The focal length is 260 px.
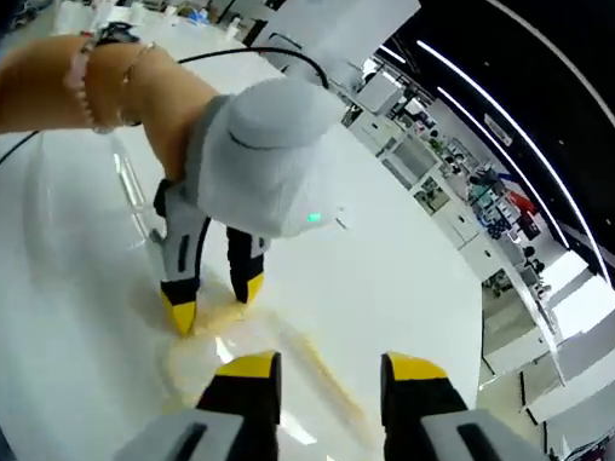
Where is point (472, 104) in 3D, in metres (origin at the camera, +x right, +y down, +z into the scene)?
(3.213, -2.607, 3.863)

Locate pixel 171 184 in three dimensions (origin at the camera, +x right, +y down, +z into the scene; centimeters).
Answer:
(-8.2, -2.8, 13.5)

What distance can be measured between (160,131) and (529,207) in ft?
19.215

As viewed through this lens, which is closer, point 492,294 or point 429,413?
point 429,413

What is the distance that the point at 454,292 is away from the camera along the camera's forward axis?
0.595 metres

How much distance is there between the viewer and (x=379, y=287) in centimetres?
40.7

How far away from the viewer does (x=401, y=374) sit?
8.1cm

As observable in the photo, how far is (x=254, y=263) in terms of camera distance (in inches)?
8.33

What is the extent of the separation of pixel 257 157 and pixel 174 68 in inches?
4.72

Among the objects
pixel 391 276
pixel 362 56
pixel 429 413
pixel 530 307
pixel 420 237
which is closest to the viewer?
pixel 429 413

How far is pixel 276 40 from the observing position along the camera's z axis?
1.613 meters

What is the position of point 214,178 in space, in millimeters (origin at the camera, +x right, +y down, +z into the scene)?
(-42, -24, 108)

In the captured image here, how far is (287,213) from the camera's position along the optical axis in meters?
0.109

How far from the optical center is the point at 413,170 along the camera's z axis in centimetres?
214.0

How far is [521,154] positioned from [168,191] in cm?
574.3

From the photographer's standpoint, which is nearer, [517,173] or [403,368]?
[403,368]

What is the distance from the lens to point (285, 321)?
26.1 centimetres

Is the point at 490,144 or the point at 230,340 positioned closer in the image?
the point at 230,340

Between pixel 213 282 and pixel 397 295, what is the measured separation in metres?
0.319

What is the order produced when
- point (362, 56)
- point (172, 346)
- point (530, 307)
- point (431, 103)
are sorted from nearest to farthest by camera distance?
point (172, 346) → point (530, 307) → point (362, 56) → point (431, 103)

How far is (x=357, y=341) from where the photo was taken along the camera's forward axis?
298 mm

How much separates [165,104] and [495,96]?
4894 mm

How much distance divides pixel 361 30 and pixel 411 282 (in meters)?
3.313
